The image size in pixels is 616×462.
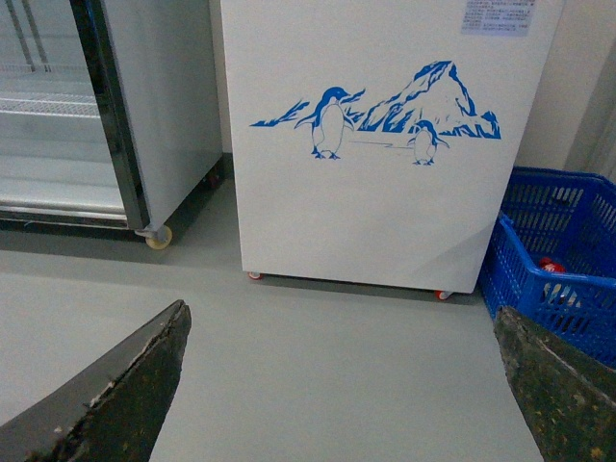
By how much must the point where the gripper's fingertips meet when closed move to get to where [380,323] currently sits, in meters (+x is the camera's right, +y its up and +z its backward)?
(0.144, -0.162, -0.703)

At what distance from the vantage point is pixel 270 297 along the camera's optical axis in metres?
0.862

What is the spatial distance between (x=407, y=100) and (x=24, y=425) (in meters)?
0.653

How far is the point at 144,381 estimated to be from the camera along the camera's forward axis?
0.254 ft

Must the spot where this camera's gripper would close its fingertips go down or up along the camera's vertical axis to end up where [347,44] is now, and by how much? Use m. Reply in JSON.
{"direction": "up", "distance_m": 0.321}

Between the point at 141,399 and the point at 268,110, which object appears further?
the point at 268,110

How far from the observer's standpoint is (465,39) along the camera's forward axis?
0.573 m

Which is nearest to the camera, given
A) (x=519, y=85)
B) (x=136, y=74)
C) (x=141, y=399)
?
(x=141, y=399)

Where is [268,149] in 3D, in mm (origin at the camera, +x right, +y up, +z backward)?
(-72, 158, -700)

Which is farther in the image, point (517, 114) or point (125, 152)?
point (125, 152)

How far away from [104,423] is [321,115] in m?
0.641

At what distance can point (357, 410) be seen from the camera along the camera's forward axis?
66.1cm

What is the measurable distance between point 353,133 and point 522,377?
2.024 ft

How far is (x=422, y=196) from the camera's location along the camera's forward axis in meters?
0.713

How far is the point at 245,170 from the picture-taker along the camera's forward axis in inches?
28.79

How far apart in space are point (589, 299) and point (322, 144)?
52.9 cm

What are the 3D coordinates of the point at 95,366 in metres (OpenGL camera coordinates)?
(-0.040, -0.024, -0.072)

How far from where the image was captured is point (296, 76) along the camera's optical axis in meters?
0.622

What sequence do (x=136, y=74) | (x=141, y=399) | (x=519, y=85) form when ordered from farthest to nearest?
(x=136, y=74) → (x=519, y=85) → (x=141, y=399)

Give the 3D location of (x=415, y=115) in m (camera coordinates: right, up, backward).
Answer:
(0.179, 0.200, -0.637)

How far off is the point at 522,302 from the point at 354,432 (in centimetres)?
36.8

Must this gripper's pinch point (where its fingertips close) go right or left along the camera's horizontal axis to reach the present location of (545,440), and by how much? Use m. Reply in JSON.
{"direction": "right", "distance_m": 0.042}

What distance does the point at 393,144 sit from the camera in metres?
0.668

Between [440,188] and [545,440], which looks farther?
[440,188]

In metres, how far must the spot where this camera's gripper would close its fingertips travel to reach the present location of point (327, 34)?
0.597

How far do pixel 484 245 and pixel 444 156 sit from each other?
214mm

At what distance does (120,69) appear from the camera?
2.326 feet
